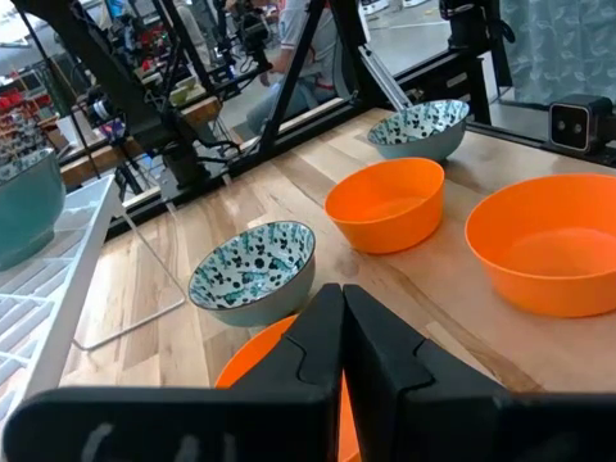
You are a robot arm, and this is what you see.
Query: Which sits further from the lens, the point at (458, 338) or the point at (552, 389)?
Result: The point at (458, 338).
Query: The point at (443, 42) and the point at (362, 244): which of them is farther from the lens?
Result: The point at (443, 42).
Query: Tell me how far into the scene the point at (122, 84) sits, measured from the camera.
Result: 60.6 centimetres.
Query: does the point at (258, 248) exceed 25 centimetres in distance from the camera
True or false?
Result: True.
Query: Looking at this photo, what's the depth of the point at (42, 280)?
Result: 26.7 centimetres.
